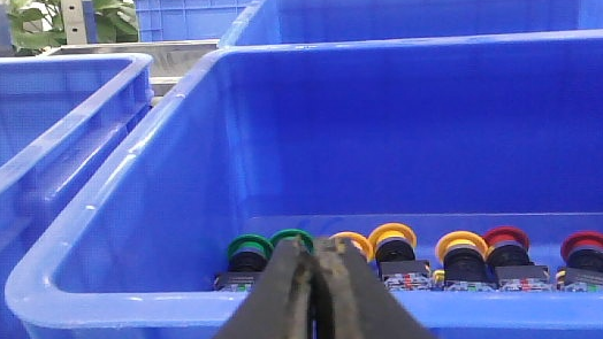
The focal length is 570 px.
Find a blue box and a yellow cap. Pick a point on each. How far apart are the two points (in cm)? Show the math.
Blue box: at (30, 124), depth ≈ 46.8 cm
Yellow cap: at (457, 237), depth ≈ 42.7 cm
Offset in the image plane ≈ 35.0 cm
Depth offset = 46.8 - 42.7 = 4.1 cm
Distance = sqrt(offset in the image plane^2 + depth offset^2) = sqrt(35.0^2 + 4.1^2) = 35.2 cm
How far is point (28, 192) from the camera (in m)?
0.285
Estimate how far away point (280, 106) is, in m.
0.482
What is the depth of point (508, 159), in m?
0.485
